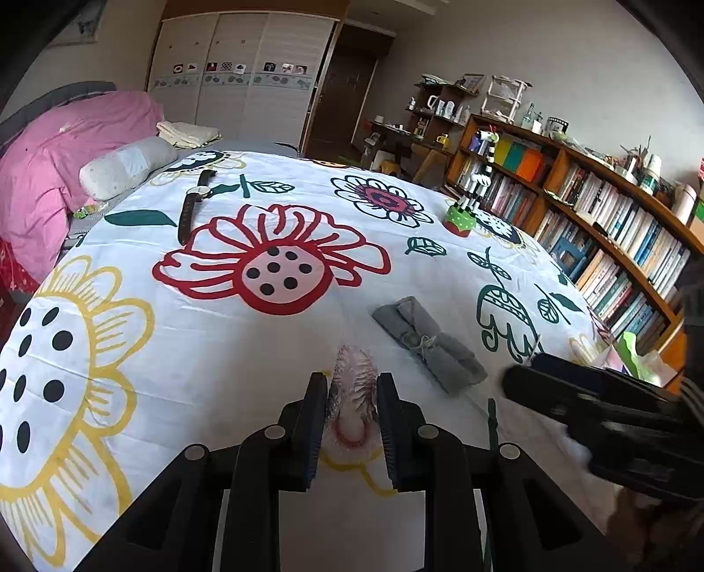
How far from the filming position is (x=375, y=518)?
0.331 feet

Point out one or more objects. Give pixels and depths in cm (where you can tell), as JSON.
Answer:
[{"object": "bookshelf", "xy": [616, 229]}, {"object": "wristwatch", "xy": [189, 203], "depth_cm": 21.4}, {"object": "flowered bedspread", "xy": [220, 335], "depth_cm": 14.9}, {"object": "grey bolster", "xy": [128, 165]}, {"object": "grey rolled cloth", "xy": [429, 346], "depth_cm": 16.7}]

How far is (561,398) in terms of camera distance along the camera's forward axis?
91 mm

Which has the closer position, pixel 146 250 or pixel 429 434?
pixel 429 434

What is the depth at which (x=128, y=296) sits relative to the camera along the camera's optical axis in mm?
143

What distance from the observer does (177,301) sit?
0.155 meters

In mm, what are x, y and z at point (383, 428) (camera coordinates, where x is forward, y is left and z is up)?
(90, -10, -42)

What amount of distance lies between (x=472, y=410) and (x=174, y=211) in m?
0.323

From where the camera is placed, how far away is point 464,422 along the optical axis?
15.2cm

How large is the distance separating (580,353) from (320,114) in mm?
5130

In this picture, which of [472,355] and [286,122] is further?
[286,122]

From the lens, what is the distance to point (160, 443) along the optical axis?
95 mm

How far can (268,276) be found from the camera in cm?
19.4

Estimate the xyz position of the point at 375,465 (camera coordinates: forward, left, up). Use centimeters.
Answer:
(12.2, -1.1, -7.9)

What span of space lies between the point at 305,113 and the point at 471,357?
3540 mm

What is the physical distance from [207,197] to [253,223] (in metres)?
0.085

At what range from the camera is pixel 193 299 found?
0.525ft

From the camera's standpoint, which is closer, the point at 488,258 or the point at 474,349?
the point at 474,349
